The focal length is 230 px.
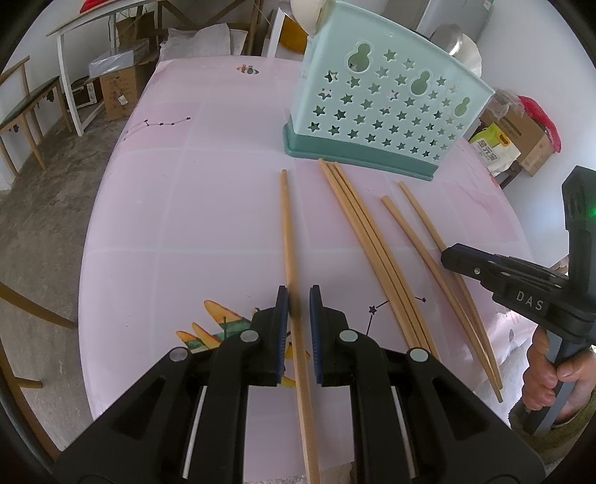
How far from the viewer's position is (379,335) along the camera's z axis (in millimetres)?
131

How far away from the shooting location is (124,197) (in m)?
0.136

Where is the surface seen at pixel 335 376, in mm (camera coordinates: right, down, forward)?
(12, 46, 65)

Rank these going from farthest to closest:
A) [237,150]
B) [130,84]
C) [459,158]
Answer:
[130,84], [459,158], [237,150]

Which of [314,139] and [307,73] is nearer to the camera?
[307,73]

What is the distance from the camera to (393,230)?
0.182 metres

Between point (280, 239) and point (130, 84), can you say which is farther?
point (130, 84)

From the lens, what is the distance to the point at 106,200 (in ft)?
0.433

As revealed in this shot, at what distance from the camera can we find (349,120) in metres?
0.174

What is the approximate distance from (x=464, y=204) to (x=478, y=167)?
0.204m

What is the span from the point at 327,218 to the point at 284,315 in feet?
0.307

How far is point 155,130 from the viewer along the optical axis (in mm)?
181

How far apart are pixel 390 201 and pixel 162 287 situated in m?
0.191

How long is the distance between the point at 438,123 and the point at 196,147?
0.230 meters

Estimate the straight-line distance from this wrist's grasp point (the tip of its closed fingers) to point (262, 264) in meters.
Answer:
0.030

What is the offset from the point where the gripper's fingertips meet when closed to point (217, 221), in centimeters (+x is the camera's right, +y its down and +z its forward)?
(-5.4, -4.5, 1.6)

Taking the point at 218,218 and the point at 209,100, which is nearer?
the point at 218,218

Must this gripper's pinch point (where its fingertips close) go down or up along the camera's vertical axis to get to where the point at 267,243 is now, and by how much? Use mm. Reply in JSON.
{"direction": "up", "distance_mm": 31}

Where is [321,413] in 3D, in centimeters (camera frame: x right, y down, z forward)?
(1.2, 9.7, 9.8)

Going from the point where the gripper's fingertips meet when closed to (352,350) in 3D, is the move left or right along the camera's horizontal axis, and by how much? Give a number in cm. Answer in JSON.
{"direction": "right", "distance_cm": 1.8}

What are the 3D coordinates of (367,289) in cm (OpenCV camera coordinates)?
(4.6, 3.5, 14.7)

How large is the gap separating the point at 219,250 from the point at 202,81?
284 millimetres

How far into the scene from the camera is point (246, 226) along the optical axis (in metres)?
0.150

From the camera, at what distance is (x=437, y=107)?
15.8 centimetres

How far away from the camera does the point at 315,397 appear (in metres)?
0.103

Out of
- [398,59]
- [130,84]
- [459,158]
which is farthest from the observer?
[130,84]

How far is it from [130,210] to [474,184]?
0.443m
